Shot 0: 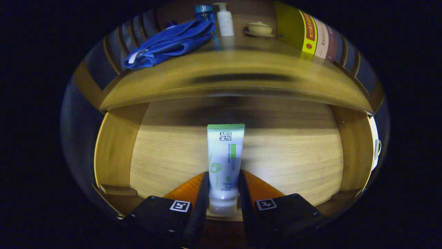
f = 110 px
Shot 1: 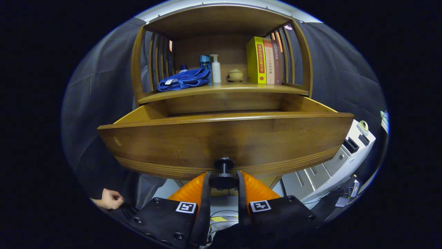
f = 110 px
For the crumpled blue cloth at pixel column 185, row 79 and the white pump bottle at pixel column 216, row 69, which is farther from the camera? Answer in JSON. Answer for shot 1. {"estimate": "white pump bottle"}
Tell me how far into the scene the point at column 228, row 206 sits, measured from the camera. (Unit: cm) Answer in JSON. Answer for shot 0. {"estimate_cm": 10.4}
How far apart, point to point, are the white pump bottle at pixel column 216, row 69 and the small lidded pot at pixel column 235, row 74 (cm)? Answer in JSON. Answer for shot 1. {"estimate_cm": 11.4}
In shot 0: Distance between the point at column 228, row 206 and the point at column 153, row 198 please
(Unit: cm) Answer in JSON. {"estimate_cm": 8.8}
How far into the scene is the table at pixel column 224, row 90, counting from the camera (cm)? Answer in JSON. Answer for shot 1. {"estimate_cm": 27.8}
